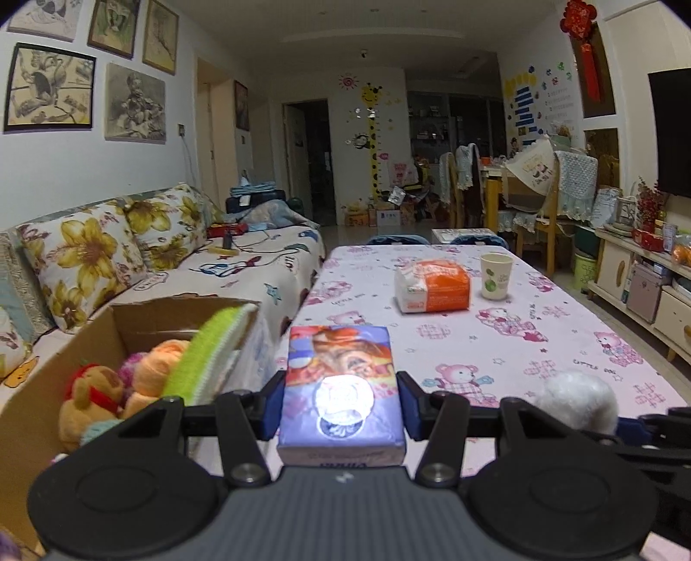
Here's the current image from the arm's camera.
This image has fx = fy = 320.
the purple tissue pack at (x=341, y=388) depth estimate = 0.13 metres
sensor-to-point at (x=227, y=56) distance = 2.22 metres
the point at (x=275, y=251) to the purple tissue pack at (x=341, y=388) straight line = 1.32 metres
